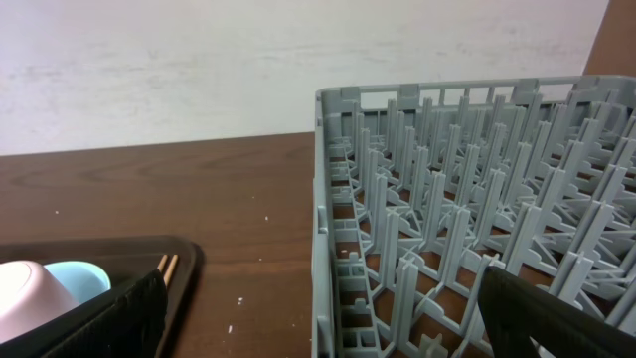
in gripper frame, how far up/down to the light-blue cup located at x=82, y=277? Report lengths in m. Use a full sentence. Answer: For the arm to point straight at the light-blue cup located at x=82, y=277, its up/down shift in gripper coordinates is 0.119 m down.
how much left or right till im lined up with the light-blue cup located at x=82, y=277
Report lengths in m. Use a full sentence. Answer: The left-right offset of the light-blue cup located at x=82, y=277 with respect to the end effector is 0.198 m left.
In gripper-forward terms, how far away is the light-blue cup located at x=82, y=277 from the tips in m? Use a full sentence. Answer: The along-axis distance from the fingertips to the light-blue cup located at x=82, y=277 works out to 0.138 m.
